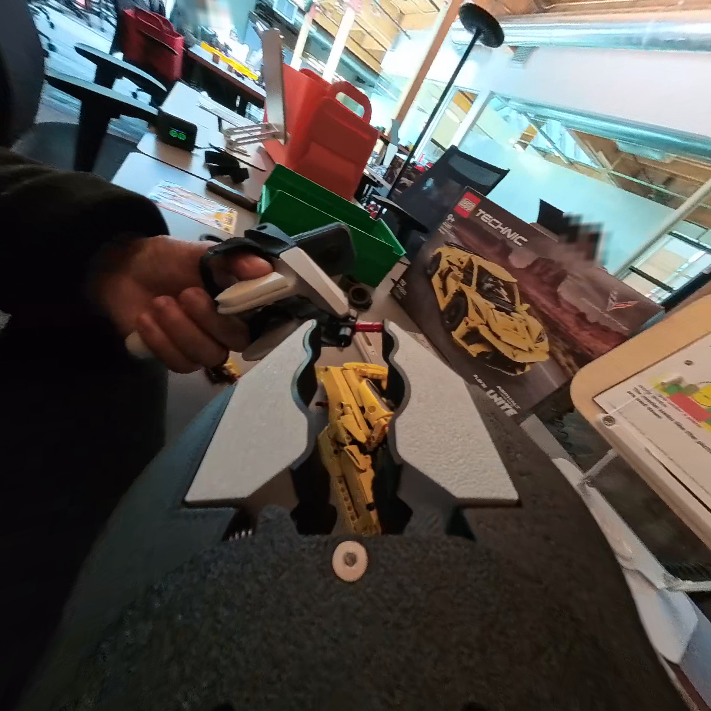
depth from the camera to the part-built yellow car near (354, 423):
27.3 centimetres
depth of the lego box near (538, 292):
48.0 centimetres
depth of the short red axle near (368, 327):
14.1 centimetres
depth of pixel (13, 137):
72.9 centimetres
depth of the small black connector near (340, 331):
14.1 centimetres
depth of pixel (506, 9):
412.1 centimetres
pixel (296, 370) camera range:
10.0 centimetres
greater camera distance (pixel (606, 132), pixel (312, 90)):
Pixel (606, 132)
